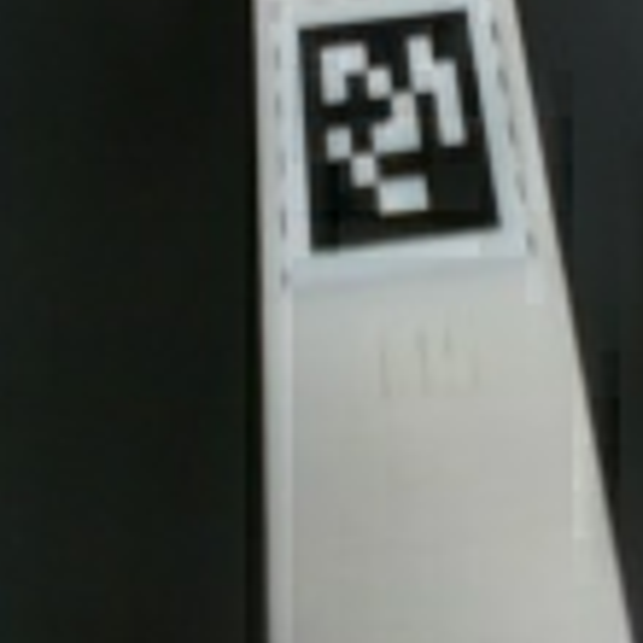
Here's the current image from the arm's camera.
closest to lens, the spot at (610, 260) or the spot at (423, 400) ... The spot at (423, 400)
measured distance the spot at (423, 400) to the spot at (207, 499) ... 9.7 centimetres
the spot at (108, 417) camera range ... 18.1 centimetres
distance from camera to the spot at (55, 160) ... 18.0 centimetres
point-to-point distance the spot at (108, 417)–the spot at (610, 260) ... 9.9 centimetres
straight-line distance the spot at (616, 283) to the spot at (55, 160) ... 10.9 centimetres
